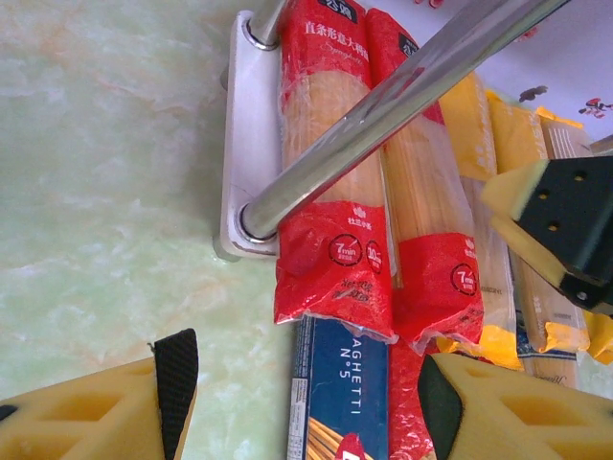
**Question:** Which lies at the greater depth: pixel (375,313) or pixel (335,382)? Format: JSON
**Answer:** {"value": "pixel (335,382)"}

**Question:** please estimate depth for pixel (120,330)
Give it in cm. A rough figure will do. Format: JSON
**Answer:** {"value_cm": 24}

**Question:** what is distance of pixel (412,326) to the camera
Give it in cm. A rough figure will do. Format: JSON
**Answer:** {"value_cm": 23}

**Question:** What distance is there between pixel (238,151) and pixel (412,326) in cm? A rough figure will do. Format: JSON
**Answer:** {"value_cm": 16}

